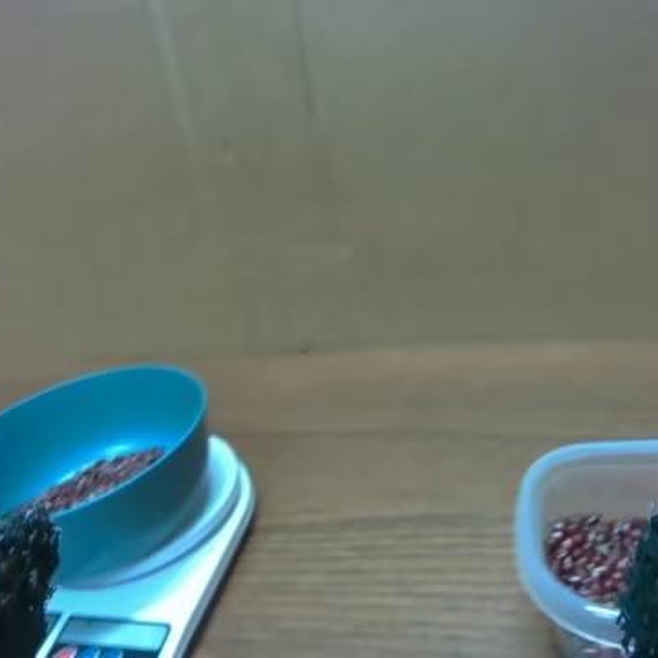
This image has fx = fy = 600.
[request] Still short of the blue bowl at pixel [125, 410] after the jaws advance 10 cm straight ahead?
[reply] yep
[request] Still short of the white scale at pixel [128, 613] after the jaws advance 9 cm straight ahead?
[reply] yep
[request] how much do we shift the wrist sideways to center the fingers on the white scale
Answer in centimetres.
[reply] left by 12.7 cm
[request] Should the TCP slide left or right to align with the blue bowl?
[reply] left
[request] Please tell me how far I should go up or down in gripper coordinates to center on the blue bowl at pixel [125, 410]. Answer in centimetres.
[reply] down by 17.6 cm
